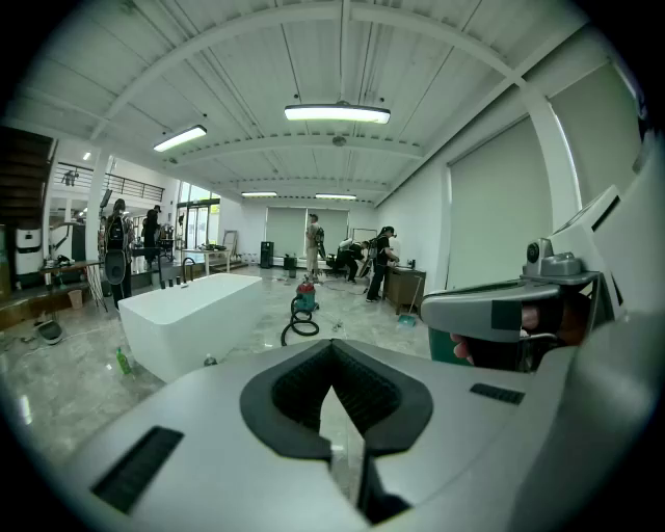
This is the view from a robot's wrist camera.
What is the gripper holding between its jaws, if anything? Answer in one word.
Nothing

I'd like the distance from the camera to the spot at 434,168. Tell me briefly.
It's roughly 2.26 meters from the lens.

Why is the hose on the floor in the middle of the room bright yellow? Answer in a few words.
It's black, not yellow.

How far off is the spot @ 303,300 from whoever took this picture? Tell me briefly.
It's 2.47 meters away.

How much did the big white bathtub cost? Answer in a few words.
Can't tell from the photo.

